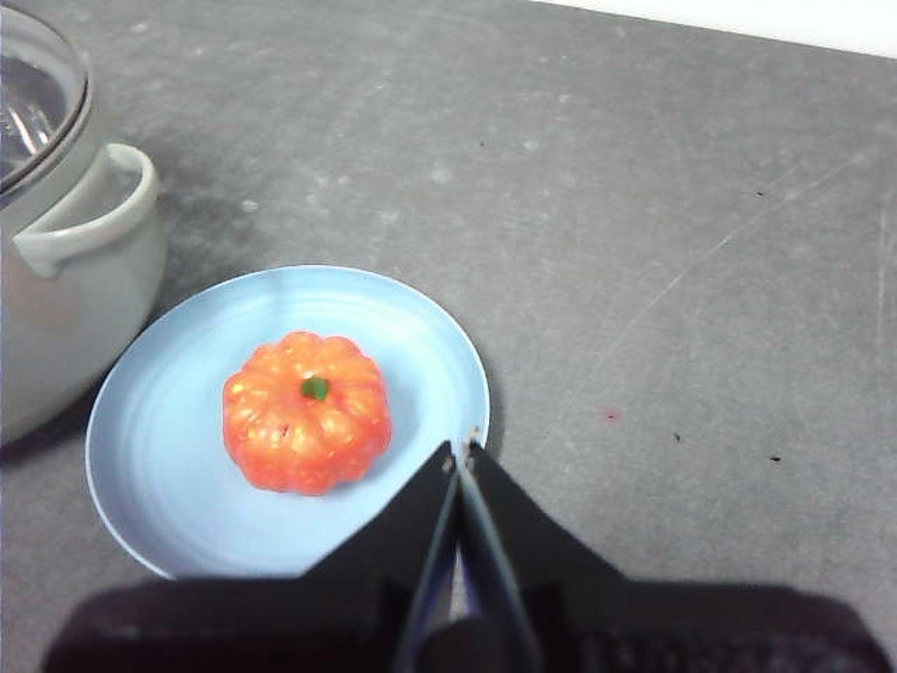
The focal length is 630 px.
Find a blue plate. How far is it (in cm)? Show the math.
Pixel: (170, 491)
Endpoints: (111, 532), (431, 300)
Size in pixels = √((431 - 111)² + (532 - 300)²) = 395 px
True size ≈ 19.8 cm
Distance from the camera = focal length × true size / size in pixels = 630 × 19.8 / 395 = 31.6 cm
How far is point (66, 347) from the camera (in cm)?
29.7
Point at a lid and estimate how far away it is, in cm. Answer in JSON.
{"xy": [42, 70], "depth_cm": 33.6}
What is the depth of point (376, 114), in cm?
54.1
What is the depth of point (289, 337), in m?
0.313
